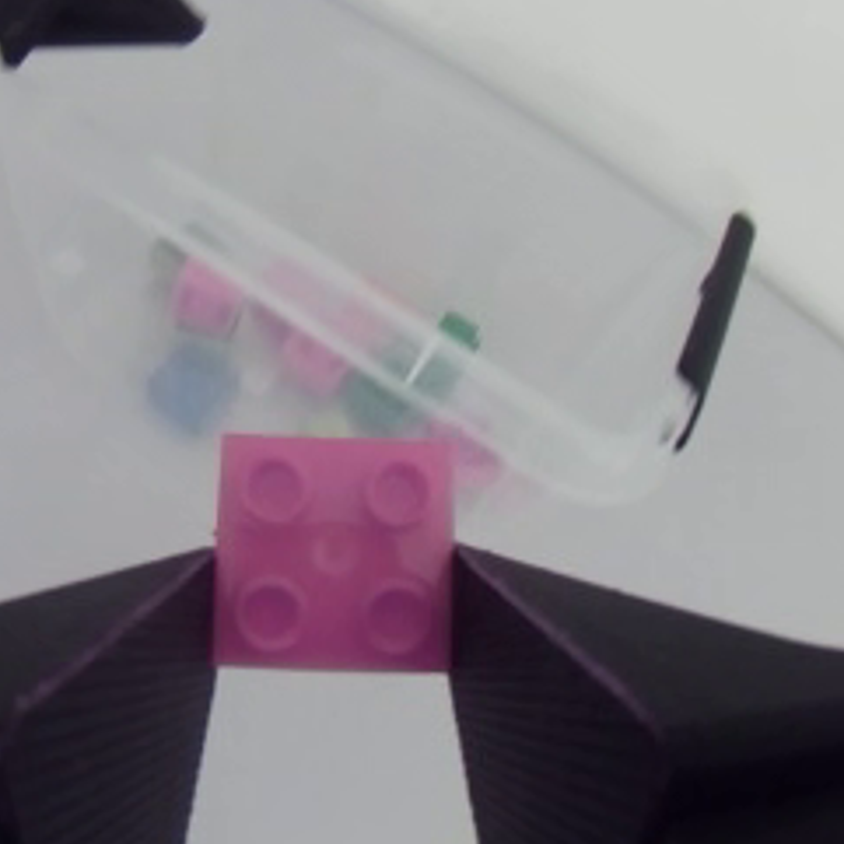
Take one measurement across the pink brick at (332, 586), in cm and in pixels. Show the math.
Real size ~ 3.0 cm
Endpoints: (329, 670), (338, 439)
Size in the image = sqrt((338 - 329)**2 + (670 - 439)**2) = 231 px
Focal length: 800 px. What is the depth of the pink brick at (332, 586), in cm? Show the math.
Distance = focal length * real size / size in the image = 800 * 3.0 / 231 = 10.4 cm
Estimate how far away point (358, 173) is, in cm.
52.1
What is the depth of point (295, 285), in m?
0.216
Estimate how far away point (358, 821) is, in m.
0.281
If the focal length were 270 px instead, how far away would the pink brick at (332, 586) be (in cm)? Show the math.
Distance = focal length * real size / size in the image = 270 * 3.0 / 231 = 3.5 cm
